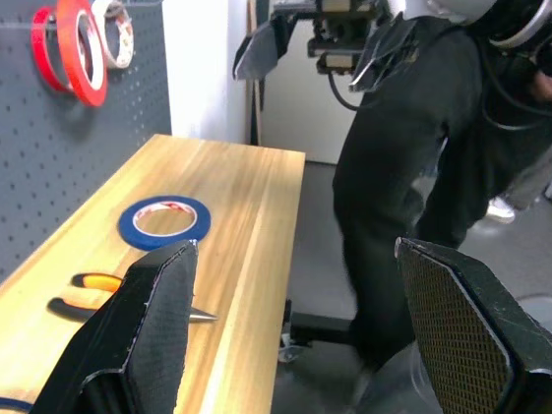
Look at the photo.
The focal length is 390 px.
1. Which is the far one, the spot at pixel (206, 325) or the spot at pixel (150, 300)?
That's the spot at pixel (206, 325).
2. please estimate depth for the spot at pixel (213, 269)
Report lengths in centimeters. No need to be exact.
The spot at pixel (213, 269) sits about 41 centimetres away.
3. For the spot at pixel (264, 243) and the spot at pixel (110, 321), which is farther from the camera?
The spot at pixel (264, 243).
